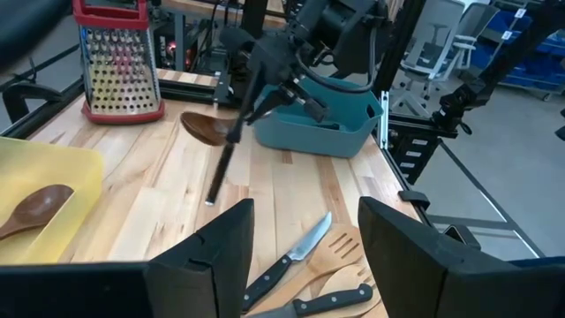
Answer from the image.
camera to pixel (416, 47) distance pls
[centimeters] 295.2 cm
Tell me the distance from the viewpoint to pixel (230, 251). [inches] 2.8 in
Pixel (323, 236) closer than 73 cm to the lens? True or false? True
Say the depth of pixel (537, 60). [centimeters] 408.7 cm
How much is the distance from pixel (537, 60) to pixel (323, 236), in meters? 5.341 m
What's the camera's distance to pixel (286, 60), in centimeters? 34.3 cm
